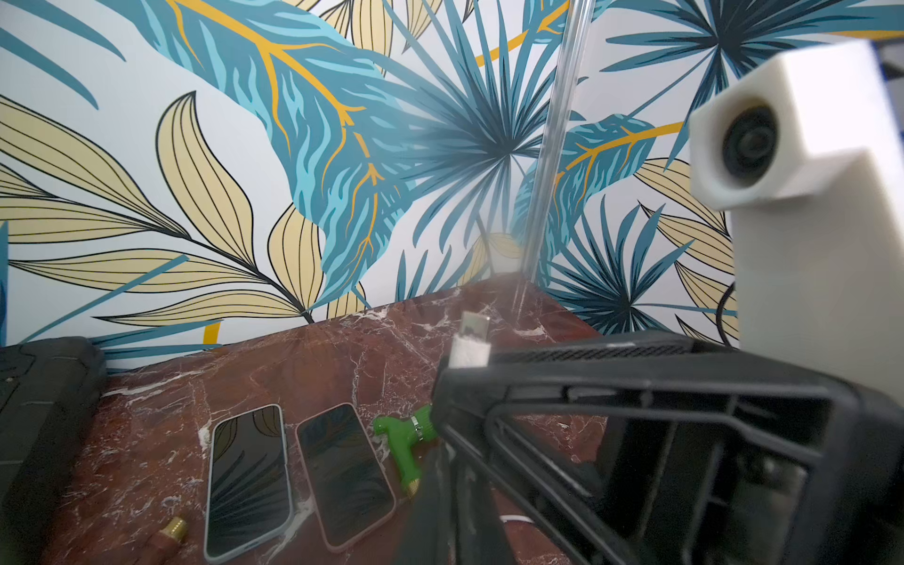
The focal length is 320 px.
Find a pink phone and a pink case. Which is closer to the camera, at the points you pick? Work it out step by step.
Pink phone: at (353, 493), depth ≈ 34.0 cm
Pink case: at (334, 548), depth ≈ 30.5 cm
Depths: 30.5 < 34.0
Answer: pink case
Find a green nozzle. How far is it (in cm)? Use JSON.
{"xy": [409, 430], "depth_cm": 38.8}
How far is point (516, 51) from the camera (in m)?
0.587
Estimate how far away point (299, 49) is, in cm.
41.8
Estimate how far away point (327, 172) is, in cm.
50.4
